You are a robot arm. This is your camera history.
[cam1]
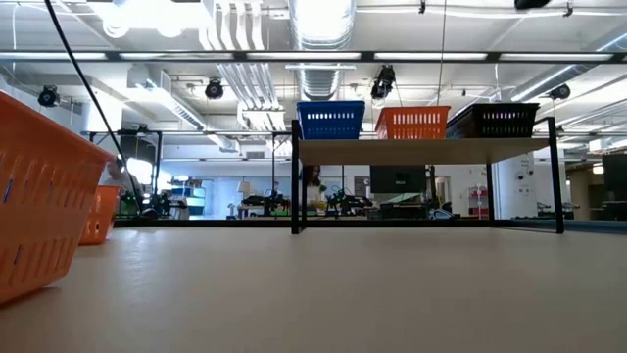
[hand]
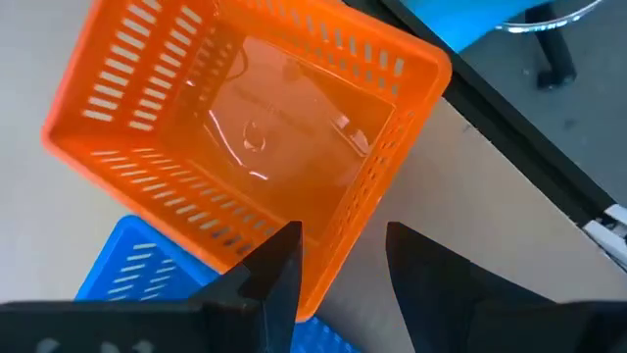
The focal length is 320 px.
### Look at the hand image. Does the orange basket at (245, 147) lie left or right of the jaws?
left

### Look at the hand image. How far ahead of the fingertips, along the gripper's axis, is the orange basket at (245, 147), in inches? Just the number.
3.9

